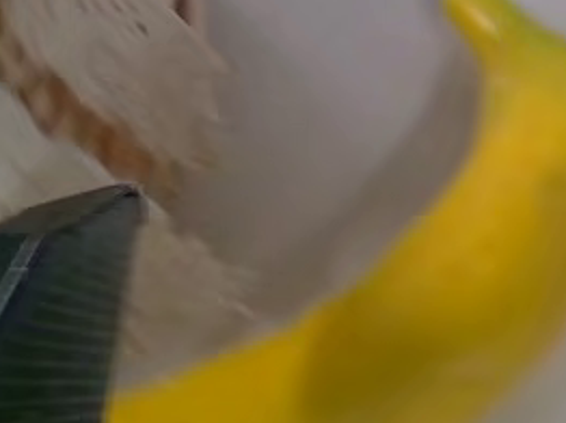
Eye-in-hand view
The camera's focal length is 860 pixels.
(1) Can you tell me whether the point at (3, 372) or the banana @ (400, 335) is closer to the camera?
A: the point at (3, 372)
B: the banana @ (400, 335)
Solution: A
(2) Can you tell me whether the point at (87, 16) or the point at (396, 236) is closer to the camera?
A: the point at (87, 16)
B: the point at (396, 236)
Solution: A
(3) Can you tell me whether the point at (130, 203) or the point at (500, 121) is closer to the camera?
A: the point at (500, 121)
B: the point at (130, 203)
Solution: B
